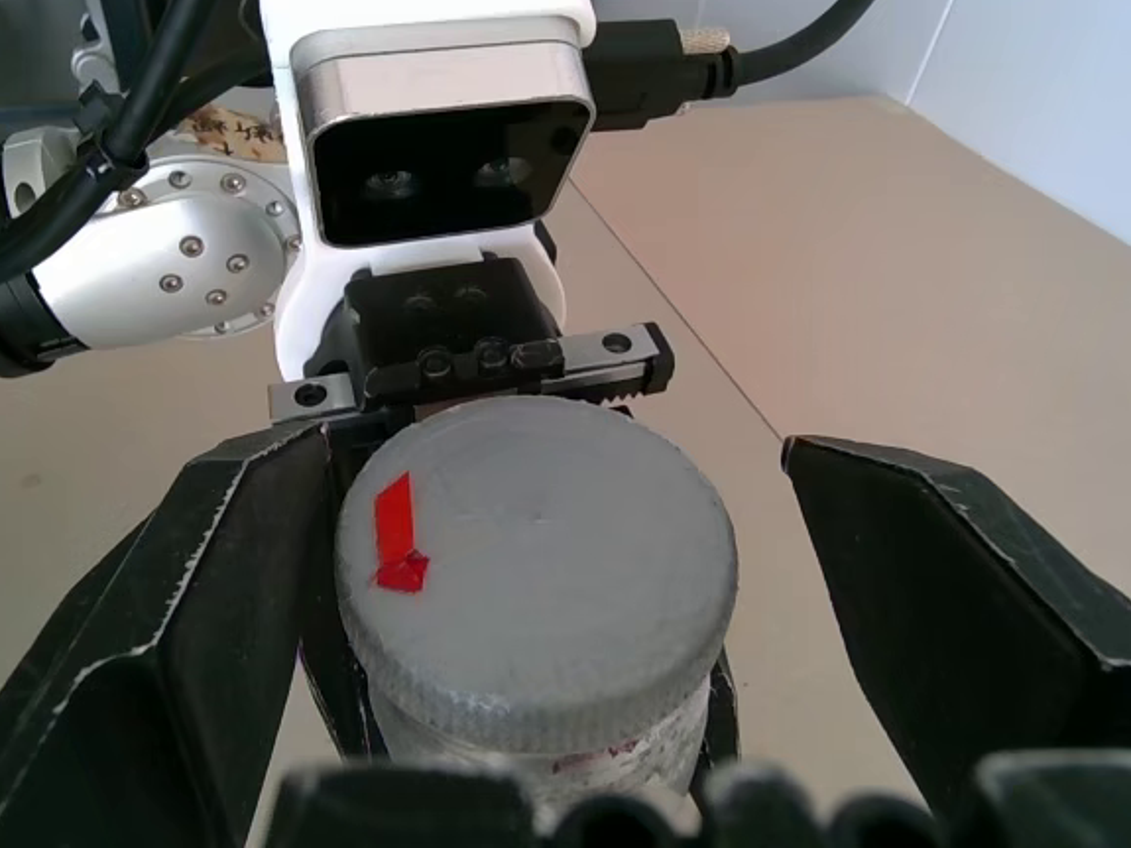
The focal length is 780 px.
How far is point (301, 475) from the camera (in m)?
0.088
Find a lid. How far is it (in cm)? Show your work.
Pixel: (537, 565)
Edge pixels: (337, 575), (734, 575)
Size in the image = 734 - 337 = 397 px
Real size ≈ 4.4 cm
Distance = focal length * real size / size in the image = 780 * 4.4 / 397 = 8.6 cm
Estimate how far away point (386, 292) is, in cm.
14.4
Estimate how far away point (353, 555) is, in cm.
8.6
